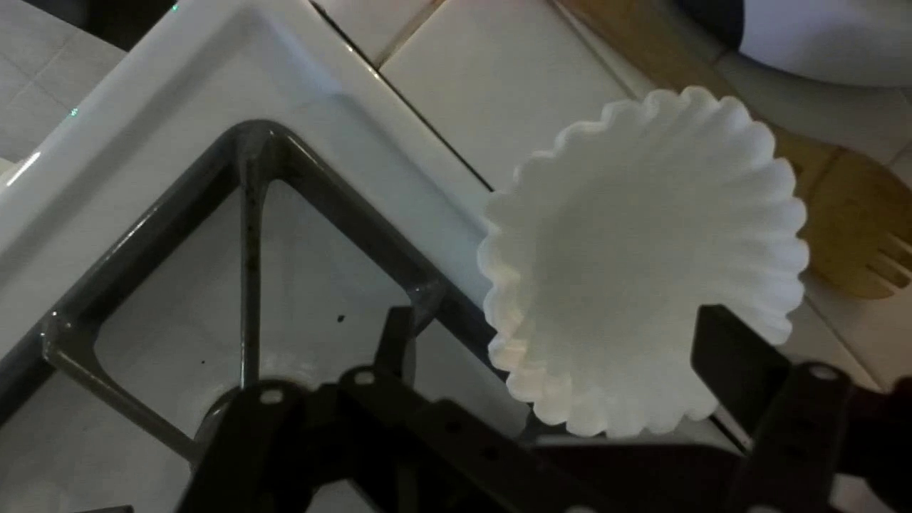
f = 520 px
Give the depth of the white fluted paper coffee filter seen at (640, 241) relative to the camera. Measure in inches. 10.7 inches
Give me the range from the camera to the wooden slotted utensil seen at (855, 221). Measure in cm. 28.2 centimeters
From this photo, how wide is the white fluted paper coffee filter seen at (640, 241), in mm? 138 millimeters
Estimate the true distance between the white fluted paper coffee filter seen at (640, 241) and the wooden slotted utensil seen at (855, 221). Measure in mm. 120 millimeters
